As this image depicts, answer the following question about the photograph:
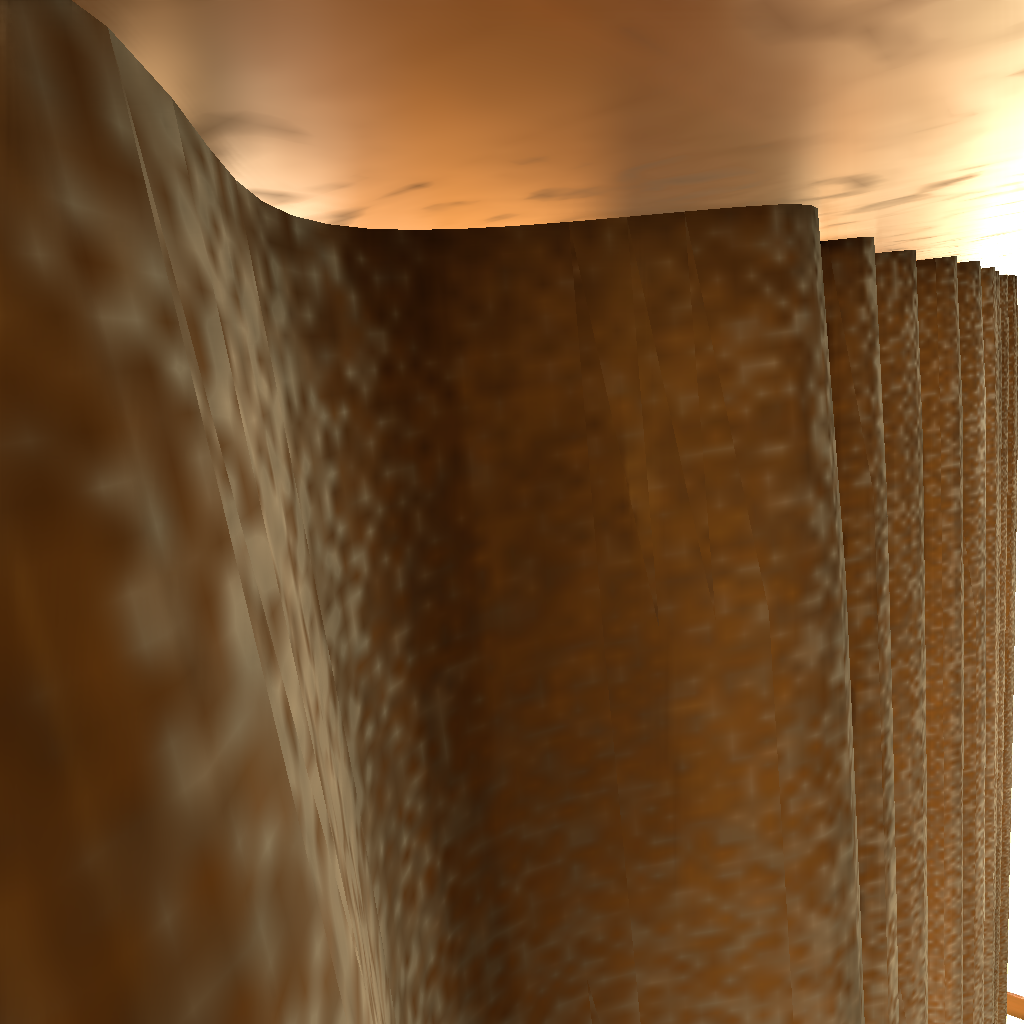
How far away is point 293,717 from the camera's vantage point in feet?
0.278

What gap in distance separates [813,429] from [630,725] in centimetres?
10.4

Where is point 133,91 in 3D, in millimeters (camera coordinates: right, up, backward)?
(-34, 38, -65)

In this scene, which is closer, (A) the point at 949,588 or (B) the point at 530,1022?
(B) the point at 530,1022

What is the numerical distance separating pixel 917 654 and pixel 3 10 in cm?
53.9

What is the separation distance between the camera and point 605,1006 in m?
0.237

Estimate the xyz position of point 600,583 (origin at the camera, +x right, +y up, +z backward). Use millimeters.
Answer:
(25, -21, -206)

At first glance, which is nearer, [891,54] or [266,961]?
[266,961]

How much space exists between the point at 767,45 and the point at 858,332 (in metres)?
0.270

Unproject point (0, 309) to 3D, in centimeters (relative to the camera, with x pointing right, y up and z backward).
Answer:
(-3.3, 1.3, -4.6)

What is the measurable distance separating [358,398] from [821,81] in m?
0.105

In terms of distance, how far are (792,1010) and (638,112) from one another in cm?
27.8

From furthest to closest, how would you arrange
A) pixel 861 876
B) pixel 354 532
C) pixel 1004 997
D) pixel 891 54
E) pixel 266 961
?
pixel 1004 997, pixel 861 876, pixel 354 532, pixel 891 54, pixel 266 961

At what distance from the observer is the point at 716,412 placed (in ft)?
0.661

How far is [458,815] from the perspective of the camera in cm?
20.2

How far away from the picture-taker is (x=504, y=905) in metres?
0.217

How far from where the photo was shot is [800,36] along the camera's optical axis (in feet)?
0.267

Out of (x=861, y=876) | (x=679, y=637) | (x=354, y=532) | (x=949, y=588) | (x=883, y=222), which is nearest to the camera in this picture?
(x=354, y=532)

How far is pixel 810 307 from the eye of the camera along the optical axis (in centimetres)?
20.8

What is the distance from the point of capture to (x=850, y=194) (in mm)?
196

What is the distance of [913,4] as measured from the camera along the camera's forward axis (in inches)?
3.01

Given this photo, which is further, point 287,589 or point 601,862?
point 601,862
